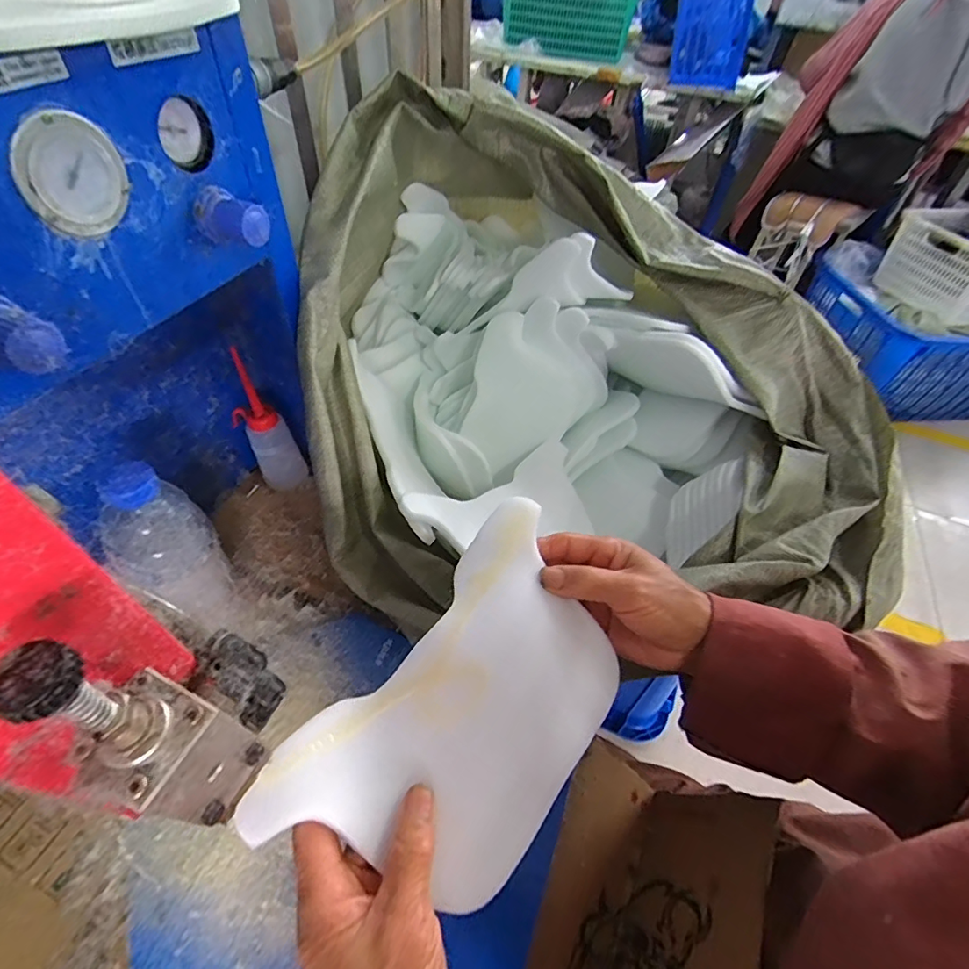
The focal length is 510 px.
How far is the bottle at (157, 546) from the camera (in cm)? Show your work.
Opposite edges: (96, 488), (234, 596)
True size ≈ 16.3 cm
Size in pixels = sqrt((234 - 96)^2 + (596 - 488)^2) = 175 px
Distance = focal length * true size / size in pixels = 510 * 16.3 / 175 = 47.5 cm
